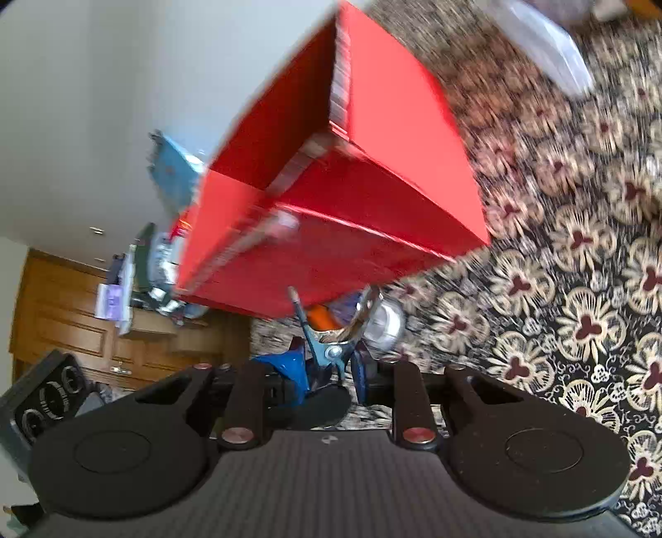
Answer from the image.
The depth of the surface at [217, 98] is 69.4 cm.
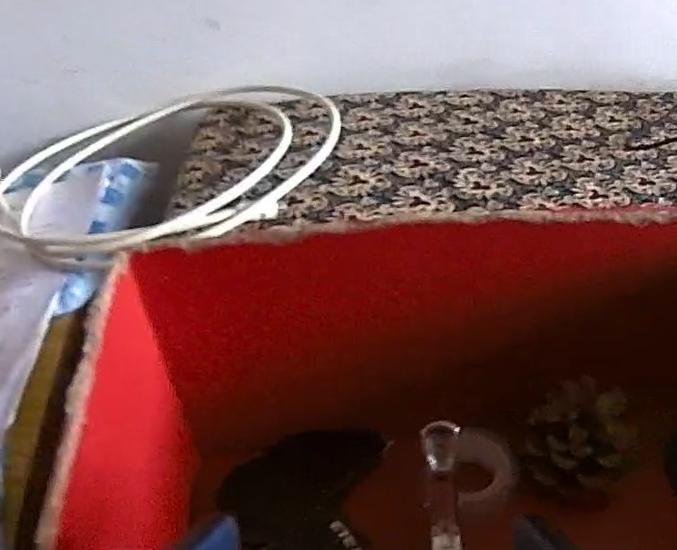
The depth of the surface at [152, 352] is 25.9 cm.
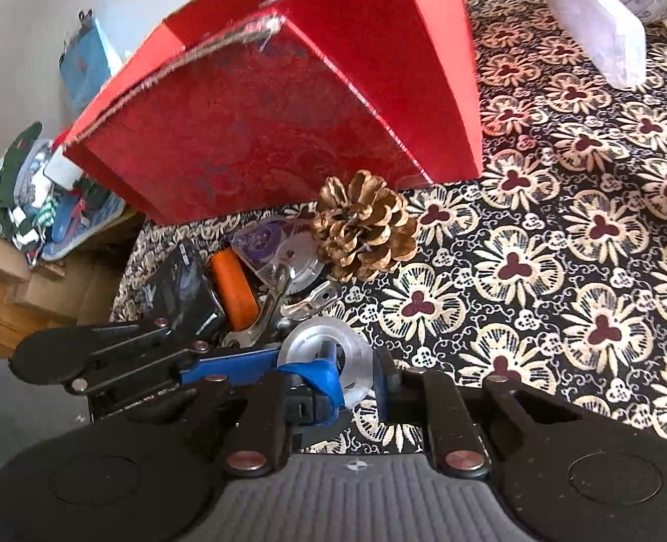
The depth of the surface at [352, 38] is 11.9 cm.
